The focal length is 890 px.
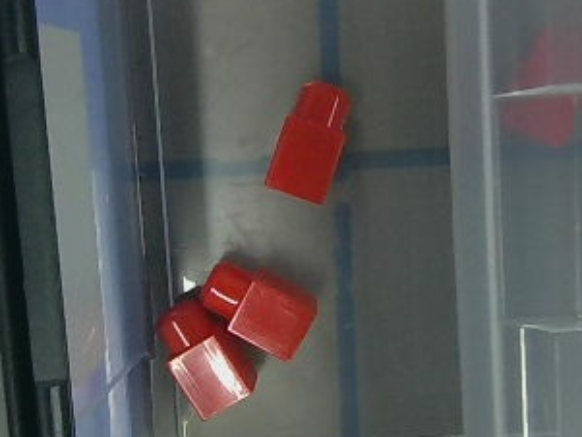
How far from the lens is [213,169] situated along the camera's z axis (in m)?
0.463

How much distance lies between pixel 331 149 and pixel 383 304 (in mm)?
94

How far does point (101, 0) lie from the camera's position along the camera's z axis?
409mm

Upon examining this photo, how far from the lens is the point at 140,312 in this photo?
0.443 metres

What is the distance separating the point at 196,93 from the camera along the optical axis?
1.508 feet

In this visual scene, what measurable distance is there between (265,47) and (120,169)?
9.6cm

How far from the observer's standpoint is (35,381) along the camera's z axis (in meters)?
0.270

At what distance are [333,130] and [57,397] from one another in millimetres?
204

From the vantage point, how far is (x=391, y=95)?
0.460m

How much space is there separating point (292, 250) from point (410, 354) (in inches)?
3.32

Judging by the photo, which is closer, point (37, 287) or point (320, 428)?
point (37, 287)

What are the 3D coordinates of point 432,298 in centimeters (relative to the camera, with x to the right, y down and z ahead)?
(7.5, 4.3, 47.2)

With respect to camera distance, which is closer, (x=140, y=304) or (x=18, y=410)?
(x=18, y=410)

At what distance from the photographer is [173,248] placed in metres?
0.466

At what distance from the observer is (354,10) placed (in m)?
0.453

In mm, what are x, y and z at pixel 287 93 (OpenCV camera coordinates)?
(-2, -63, 457)

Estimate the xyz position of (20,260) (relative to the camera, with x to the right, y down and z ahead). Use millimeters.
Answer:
(-80, 12, 266)

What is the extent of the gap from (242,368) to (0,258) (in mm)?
203

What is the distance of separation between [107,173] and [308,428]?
178mm

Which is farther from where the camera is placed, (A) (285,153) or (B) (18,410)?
(A) (285,153)

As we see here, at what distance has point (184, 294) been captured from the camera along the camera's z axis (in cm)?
46.4
